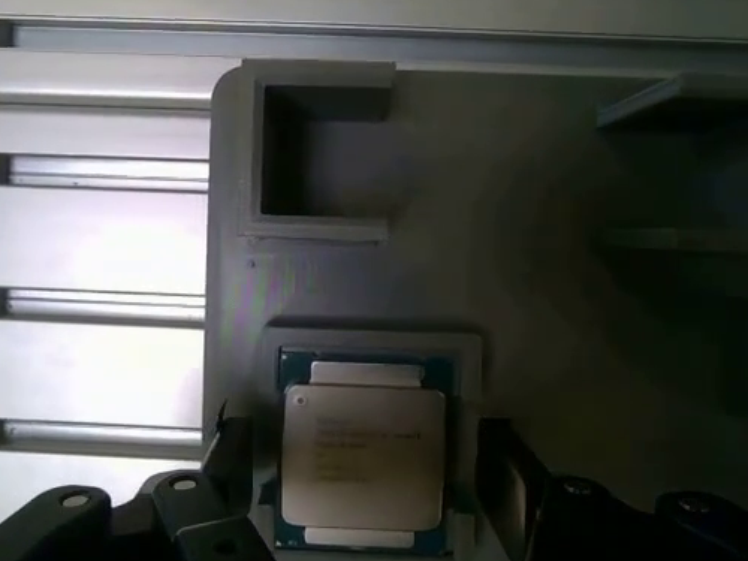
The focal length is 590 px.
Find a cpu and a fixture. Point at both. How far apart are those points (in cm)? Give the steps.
Cpu: pixel (365, 467), depth ≈ 15.2 cm
Fixture: pixel (512, 265), depth ≈ 16.4 cm
Gap in the image plane ≈ 6.6 cm
Depth gap = 16.4 - 15.2 = 1.2 cm
Distance = √(gap in the image plane² + depth gap²) = √(6.6² + 1.2²) = 6.7 cm
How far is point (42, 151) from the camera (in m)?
0.173
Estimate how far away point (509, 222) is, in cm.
16.3
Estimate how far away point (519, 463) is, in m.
0.123
